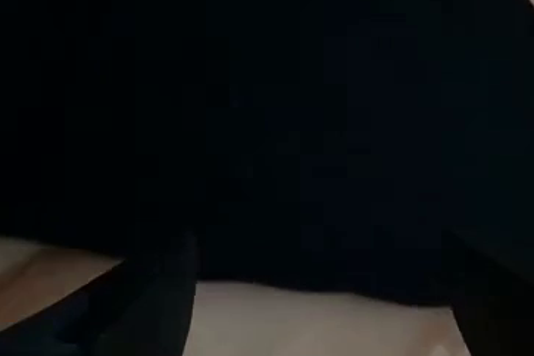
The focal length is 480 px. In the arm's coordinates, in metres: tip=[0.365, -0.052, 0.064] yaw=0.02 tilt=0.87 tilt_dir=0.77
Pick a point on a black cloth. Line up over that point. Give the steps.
Black cloth: pixel (265, 77)
Where the gripper would land: (186, 251)
Offset right in the picture ≈ 0.028 m
Offset up in the picture ≈ 0.065 m
Picture right, in the arm's axes = (cos(yaw), sin(yaw)) = (cos(0.02), sin(0.02)) = (1.000, 0.020)
Picture up, in the arm's axes = (-sin(yaw), cos(yaw)) = (-0.020, 1.000)
Move = offset right × picture right + offset up × picture up = 0.028 × (1.000, 0.020) + 0.065 × (-0.020, 1.000) = (0.027, 0.066) m
Target = tip + move = (0.365, -0.052) + (0.027, 0.066) = (0.392, 0.014) m
Distance to move = √(0.027² + 0.066²) = 0.071 m
Lined up before the move (within 0.02 m)? 0.071 ≥ 0.02, so no
